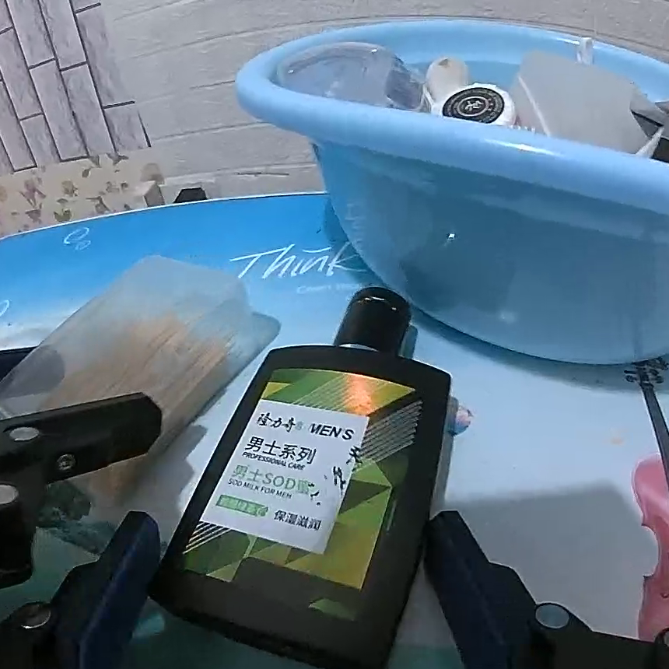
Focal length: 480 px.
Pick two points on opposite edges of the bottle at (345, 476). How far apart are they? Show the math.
True size ≈ 5.6 cm
Endpoints: (224, 434), (429, 506)
Size in pixels = √((429 - 224)² + (506 - 434)²) = 217 px
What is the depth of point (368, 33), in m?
0.20
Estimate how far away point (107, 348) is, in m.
0.16
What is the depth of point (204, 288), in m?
0.17
